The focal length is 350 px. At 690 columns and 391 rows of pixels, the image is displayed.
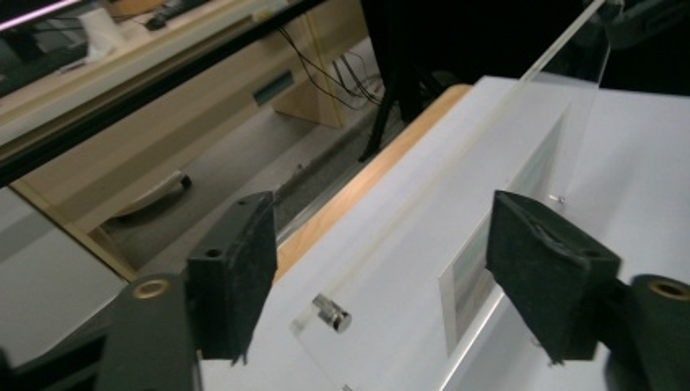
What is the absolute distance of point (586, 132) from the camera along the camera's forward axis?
0.481m

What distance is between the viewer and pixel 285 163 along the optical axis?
1714mm

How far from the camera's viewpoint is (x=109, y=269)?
4.014 feet

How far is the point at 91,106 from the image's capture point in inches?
40.75

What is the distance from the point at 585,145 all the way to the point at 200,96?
1213mm

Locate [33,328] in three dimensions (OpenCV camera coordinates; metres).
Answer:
(-0.985, 0.418, 1.107)

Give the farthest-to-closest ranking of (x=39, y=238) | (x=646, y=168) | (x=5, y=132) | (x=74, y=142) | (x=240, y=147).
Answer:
(x=240, y=147)
(x=39, y=238)
(x=5, y=132)
(x=74, y=142)
(x=646, y=168)

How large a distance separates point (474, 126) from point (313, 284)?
353 mm

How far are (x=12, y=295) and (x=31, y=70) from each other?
726 mm

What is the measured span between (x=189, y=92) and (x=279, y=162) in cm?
57.4

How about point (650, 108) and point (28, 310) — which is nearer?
point (650, 108)

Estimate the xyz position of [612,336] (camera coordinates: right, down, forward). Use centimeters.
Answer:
(4.9, 2.6, 6.5)

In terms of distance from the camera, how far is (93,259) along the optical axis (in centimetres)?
117.0

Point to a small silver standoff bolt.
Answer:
(332, 313)

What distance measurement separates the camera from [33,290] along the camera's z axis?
1.073 metres

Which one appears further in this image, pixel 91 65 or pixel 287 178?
pixel 287 178

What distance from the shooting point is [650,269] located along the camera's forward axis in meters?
0.330

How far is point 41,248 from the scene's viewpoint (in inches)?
41.58
